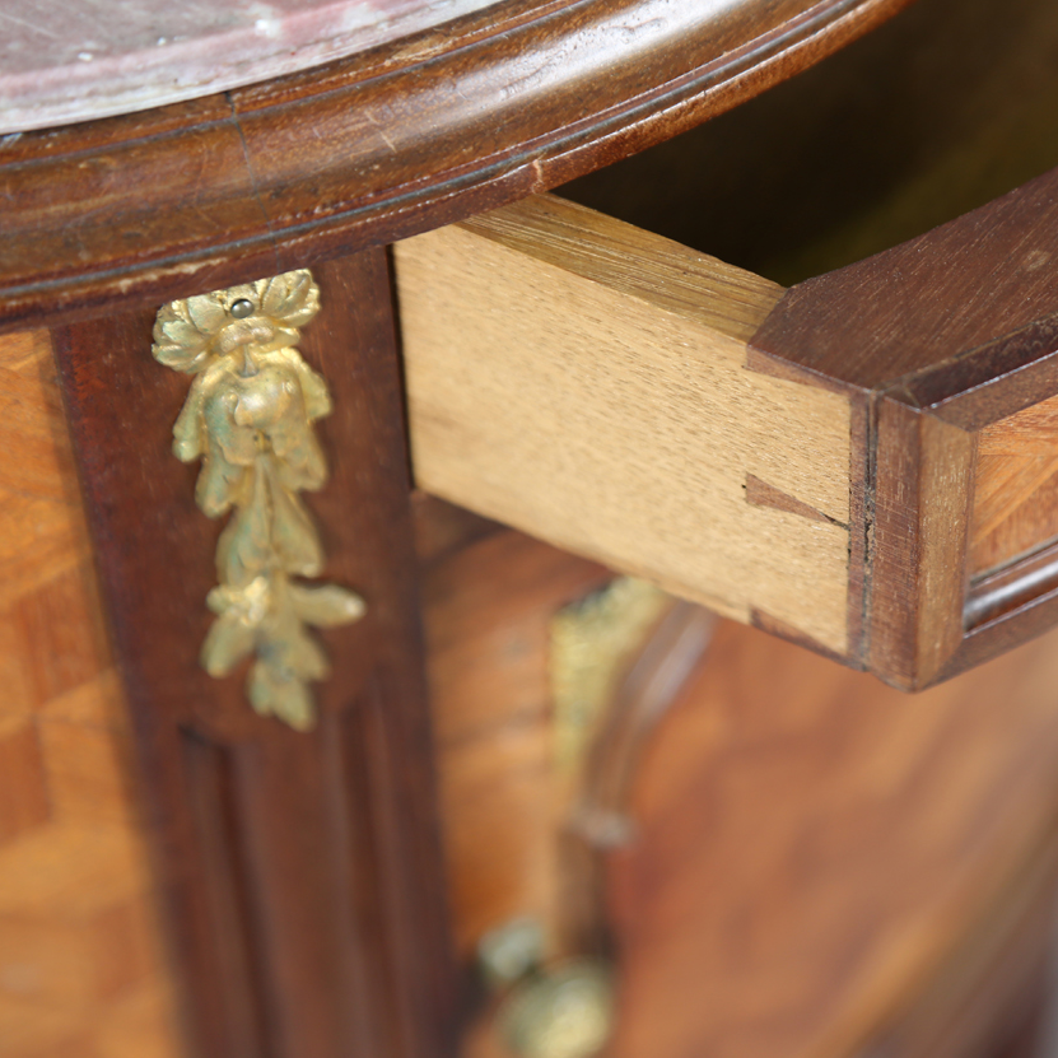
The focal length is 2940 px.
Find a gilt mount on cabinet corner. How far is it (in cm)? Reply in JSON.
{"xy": [260, 481], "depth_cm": 70.7}
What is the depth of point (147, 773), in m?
0.780
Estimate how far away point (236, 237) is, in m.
0.628
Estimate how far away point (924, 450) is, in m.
0.636
